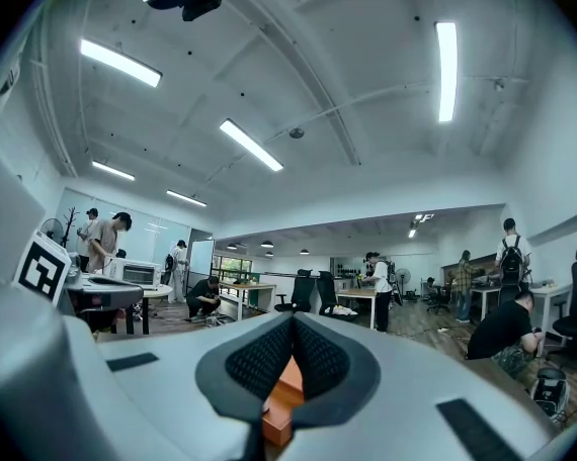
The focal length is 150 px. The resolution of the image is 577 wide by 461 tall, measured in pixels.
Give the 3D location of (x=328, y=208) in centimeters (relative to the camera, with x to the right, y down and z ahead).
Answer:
(86.3, -47.8, 323.5)

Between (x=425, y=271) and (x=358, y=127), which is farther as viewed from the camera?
(x=425, y=271)

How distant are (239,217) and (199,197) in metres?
2.035

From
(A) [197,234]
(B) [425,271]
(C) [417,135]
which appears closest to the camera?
(C) [417,135]

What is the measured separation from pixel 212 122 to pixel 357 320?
526.9 centimetres

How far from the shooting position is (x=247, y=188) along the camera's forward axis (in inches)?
193.35

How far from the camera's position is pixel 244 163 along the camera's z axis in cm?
371.7

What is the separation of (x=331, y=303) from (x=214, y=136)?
13.018 ft

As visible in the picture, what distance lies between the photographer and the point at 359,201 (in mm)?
2845

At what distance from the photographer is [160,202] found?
14.017 ft

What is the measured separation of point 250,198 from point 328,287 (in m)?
3.751

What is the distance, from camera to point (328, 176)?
3.419 metres

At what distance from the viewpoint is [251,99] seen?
2.081m

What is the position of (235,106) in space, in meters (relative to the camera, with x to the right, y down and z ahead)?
(-0.935, -2.153, 2.203)

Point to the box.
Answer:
(277, 409)

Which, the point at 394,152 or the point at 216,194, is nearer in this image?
the point at 394,152

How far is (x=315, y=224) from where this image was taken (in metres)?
3.372

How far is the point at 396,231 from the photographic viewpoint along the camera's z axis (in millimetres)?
4672
